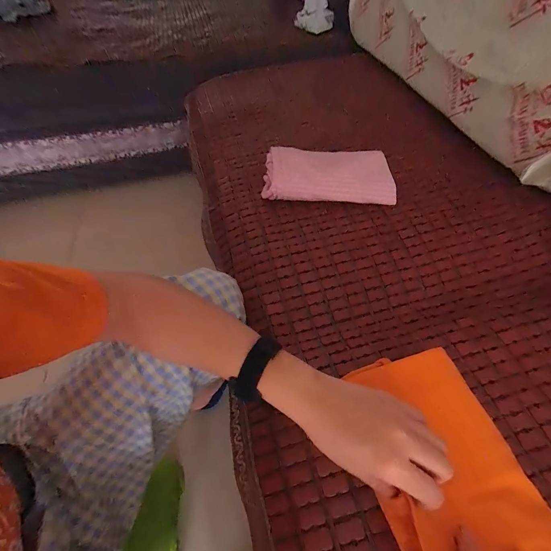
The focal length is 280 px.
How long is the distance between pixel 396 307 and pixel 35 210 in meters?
1.382

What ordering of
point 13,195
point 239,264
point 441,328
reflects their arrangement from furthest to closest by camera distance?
point 13,195 → point 239,264 → point 441,328

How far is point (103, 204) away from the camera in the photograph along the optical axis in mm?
1211

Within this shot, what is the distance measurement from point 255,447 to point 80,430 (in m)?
0.207

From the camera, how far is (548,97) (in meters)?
0.469

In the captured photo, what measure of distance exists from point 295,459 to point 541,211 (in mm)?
588

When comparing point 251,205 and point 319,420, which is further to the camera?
point 251,205

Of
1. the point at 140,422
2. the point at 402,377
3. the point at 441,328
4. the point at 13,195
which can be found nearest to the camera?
the point at 402,377

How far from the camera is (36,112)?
880 millimetres

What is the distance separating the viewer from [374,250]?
0.481 meters

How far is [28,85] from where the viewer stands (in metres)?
0.802

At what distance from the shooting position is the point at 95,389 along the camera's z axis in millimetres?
334

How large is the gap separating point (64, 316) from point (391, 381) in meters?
0.330

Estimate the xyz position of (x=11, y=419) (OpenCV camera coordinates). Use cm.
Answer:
(-34.2, 18.6, 36.4)

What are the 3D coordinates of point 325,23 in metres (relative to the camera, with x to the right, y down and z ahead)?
(0.182, -0.910, 1.012)

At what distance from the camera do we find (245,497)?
319mm

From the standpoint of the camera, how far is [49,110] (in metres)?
0.905

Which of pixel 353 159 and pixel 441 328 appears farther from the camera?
pixel 353 159

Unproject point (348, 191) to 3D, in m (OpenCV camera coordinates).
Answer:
(0.136, -0.158, 0.525)

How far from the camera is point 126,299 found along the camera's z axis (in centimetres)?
29.5

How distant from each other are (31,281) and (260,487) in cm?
30.5

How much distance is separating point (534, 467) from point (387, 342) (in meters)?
0.192

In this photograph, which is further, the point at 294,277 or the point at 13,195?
the point at 13,195
